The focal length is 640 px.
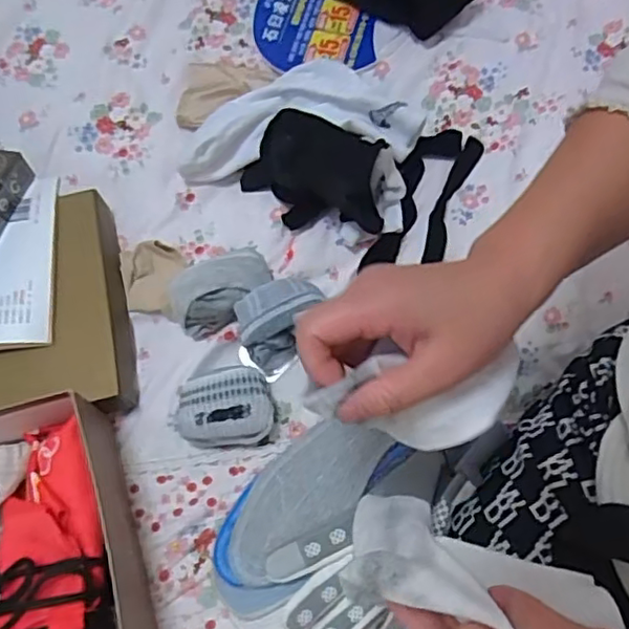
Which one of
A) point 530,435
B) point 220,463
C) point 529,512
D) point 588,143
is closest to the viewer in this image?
point 588,143

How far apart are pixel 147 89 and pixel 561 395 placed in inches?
19.81

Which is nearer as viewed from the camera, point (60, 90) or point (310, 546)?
point (310, 546)

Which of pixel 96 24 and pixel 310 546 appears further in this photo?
pixel 96 24

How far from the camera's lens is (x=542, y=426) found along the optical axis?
1.622 feet

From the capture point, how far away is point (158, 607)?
1.657ft

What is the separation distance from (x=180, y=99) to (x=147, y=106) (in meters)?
0.039

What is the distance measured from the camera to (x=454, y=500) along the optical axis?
0.493 m

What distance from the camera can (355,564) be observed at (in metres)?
0.317

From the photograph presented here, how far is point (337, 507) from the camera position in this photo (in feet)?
1.682

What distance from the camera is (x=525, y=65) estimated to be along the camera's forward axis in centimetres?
66.5

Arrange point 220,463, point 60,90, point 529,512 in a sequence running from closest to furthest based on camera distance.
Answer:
point 529,512 → point 220,463 → point 60,90

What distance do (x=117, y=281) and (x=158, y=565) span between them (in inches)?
9.86

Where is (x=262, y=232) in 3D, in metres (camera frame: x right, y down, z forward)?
(-0.050, -0.080, 0.621)

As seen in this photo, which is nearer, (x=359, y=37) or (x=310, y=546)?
(x=310, y=546)

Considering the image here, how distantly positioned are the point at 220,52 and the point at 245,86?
65mm

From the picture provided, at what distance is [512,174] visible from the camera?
2.051 feet

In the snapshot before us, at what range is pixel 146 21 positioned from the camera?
2.272ft

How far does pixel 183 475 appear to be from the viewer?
543 mm

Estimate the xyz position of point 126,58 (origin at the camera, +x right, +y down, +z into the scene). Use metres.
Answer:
(-0.200, -0.273, 0.680)

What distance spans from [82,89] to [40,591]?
1.575 ft

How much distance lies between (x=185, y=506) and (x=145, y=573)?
5.9 cm

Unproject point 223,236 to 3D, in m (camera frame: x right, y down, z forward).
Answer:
(-0.088, -0.076, 0.622)
